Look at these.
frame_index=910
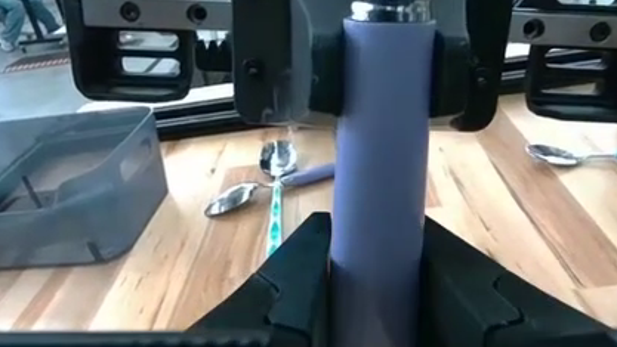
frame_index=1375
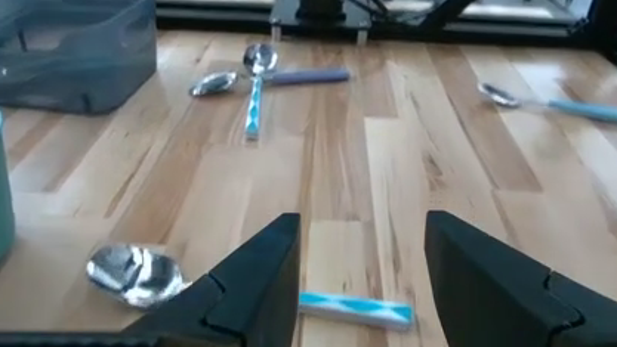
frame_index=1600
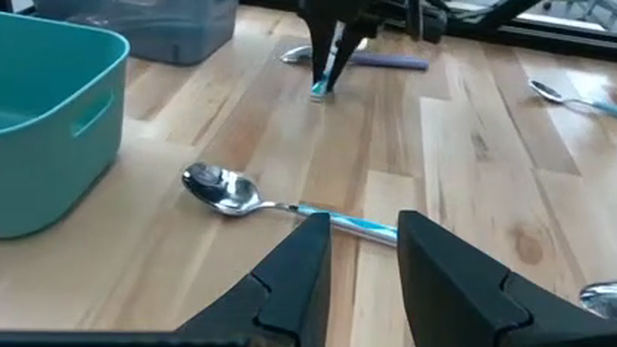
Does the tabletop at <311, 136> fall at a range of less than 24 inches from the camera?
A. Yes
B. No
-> A.
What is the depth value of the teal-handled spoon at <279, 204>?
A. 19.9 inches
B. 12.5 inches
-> B.
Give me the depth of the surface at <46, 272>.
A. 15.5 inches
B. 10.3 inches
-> B.
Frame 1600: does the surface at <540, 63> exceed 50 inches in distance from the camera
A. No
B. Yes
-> A.
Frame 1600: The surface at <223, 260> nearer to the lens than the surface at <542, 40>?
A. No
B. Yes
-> B.
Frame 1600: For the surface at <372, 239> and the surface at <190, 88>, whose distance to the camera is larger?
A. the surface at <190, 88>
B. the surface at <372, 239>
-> A.
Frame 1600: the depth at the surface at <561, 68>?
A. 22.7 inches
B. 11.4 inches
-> A.
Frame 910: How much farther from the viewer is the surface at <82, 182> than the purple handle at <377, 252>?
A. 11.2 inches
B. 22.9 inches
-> A.
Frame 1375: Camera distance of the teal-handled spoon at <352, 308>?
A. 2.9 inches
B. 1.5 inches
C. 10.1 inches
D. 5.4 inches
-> C.
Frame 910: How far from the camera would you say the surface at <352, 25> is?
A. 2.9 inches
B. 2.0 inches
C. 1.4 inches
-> A.
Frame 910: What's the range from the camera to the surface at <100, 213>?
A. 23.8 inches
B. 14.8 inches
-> B.
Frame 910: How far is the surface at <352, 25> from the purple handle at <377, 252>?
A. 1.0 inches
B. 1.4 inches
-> B.
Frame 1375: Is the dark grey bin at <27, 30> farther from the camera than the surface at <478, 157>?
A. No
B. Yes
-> B.
